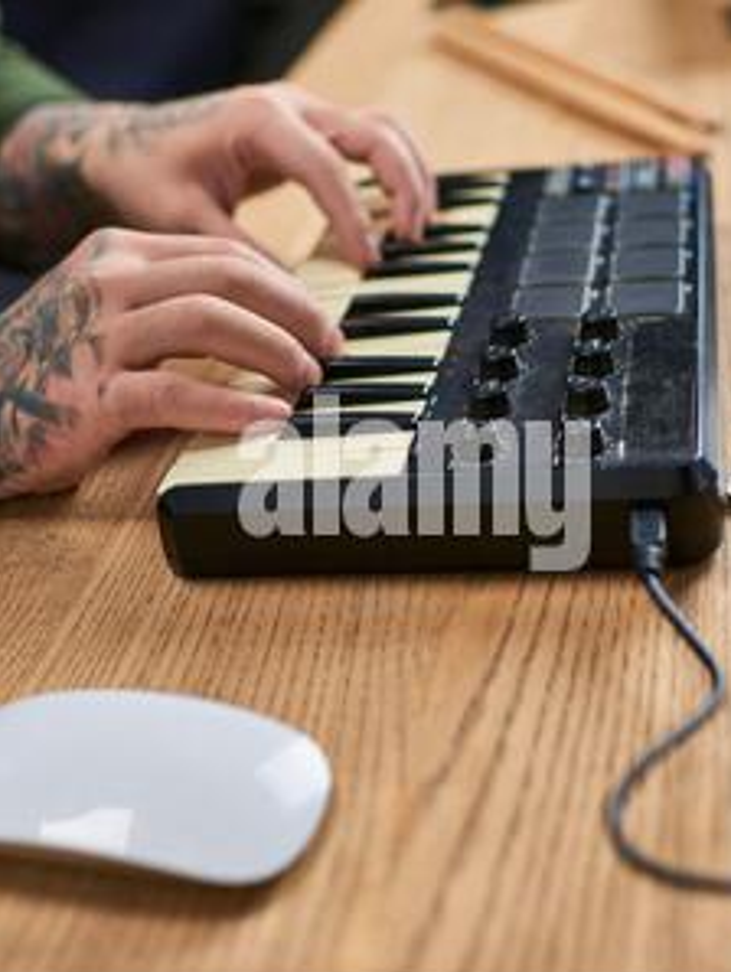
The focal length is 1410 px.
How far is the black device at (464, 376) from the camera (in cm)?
51.6
